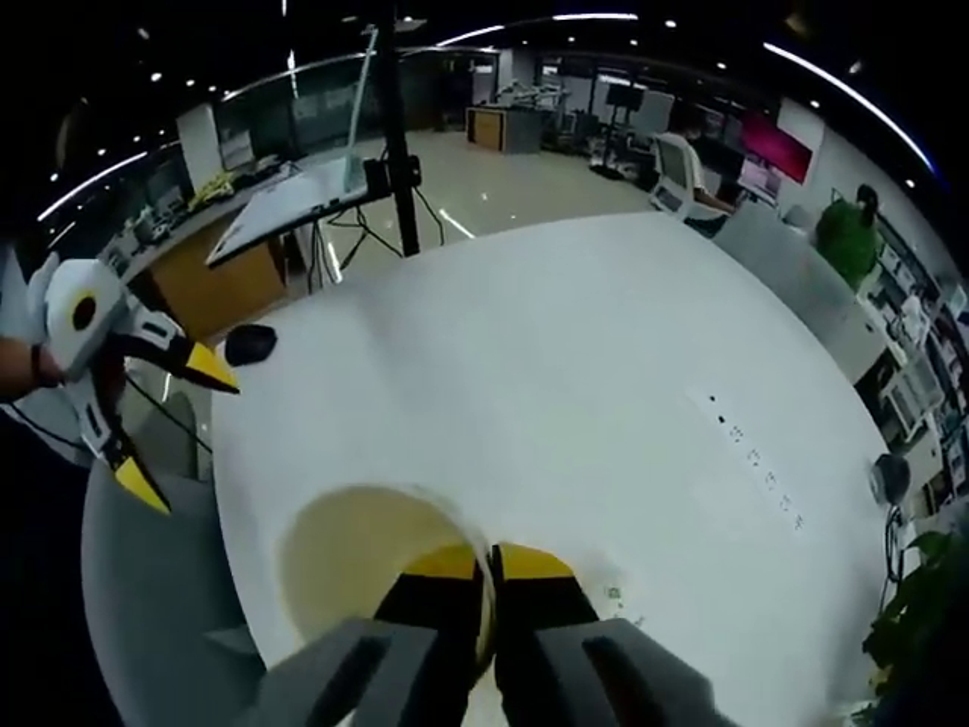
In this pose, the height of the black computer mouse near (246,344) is 3.0 cm.
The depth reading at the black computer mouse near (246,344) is 36.0 cm.
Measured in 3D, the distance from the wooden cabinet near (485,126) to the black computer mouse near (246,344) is 463.5 cm.
